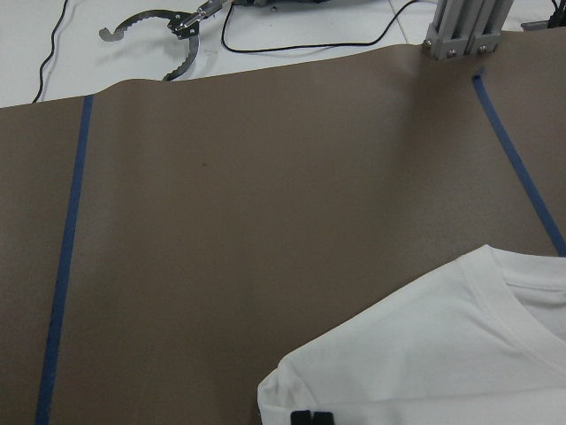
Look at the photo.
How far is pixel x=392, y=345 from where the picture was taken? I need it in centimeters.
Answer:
Pixel x=392, y=345 sits about 29.2 cm away.
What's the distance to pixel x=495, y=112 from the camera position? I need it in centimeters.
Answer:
About 39.2 cm from the camera.
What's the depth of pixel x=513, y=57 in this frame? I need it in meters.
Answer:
Estimated at 0.427 m.
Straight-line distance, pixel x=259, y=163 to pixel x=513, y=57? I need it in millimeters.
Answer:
About 290 mm, straight-line.
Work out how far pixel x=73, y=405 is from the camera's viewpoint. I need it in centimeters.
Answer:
Around 28.6 cm.
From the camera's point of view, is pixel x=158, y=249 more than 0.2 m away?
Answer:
Yes.
